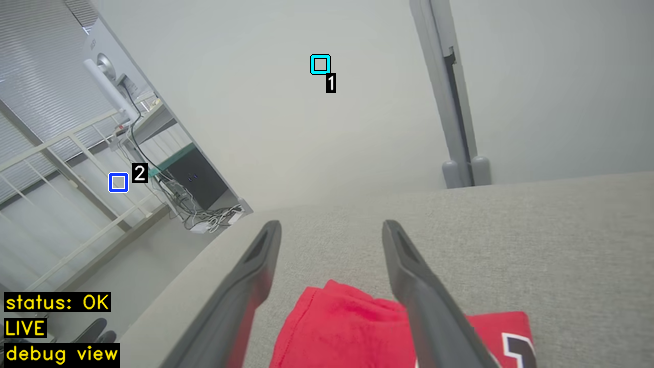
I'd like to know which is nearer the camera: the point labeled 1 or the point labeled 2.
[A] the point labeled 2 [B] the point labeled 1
[B] the point labeled 1

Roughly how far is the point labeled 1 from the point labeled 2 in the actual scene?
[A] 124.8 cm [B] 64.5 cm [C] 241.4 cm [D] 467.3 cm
[C] 241.4 cm

